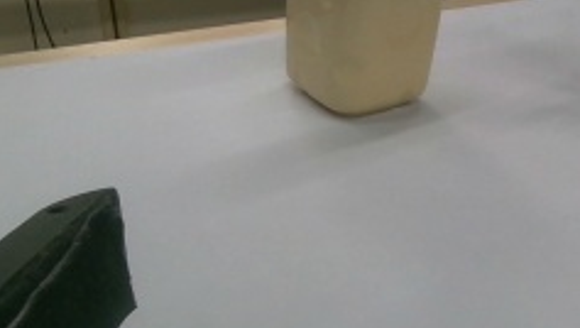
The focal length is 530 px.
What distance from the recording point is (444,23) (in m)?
0.540

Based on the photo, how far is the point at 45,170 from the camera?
0.288 meters

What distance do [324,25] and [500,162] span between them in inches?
5.25

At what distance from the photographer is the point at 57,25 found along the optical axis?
55.52 inches

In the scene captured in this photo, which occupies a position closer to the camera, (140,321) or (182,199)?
(140,321)

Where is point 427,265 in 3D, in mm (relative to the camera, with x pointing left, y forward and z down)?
(-60, 229, 44)

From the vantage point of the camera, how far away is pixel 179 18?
5.199 feet

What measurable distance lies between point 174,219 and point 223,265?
0.041 m

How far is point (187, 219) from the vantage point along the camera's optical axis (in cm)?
25.4

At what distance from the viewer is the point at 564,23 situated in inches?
21.93

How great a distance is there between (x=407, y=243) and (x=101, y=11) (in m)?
1.408

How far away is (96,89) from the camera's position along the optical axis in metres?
0.375

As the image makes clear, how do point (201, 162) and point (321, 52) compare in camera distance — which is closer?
point (201, 162)

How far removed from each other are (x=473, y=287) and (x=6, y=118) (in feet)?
0.943

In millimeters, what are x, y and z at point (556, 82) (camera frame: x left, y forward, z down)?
(-214, 415, -66)

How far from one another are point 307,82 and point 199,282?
0.180m

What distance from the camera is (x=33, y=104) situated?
1.157ft

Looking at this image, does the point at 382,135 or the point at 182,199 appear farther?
the point at 382,135

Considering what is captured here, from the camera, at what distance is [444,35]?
504 mm

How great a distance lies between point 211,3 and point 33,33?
0.496m

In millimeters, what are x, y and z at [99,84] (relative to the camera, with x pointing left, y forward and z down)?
(134, 383, -56)

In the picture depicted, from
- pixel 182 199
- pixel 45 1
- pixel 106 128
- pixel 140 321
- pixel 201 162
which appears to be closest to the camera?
pixel 140 321

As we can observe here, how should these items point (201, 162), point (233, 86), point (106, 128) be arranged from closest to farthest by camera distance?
point (201, 162) → point (106, 128) → point (233, 86)
